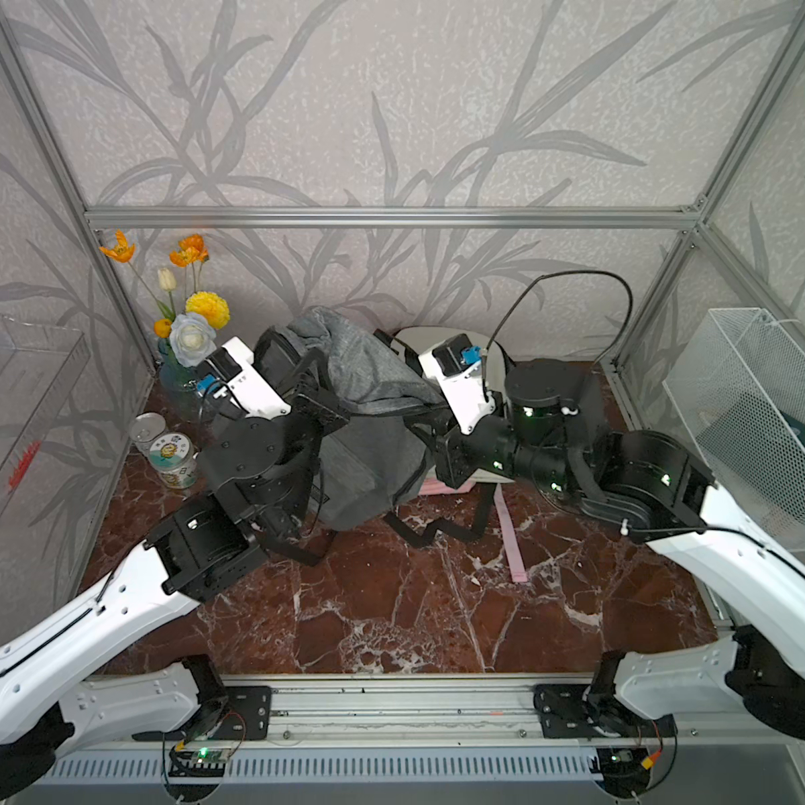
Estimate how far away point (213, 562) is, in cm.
41.4
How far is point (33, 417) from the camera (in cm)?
66.0
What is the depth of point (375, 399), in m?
0.545
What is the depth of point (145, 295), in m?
1.130
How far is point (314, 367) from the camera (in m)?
0.559
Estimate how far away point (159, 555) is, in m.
0.427
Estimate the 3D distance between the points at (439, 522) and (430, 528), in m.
0.022
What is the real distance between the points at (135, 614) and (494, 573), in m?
0.663
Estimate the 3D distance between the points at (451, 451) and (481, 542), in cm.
51.6
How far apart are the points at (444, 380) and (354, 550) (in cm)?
53.8
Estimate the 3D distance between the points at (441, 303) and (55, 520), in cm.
90.8
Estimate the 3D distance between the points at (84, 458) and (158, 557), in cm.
70.1
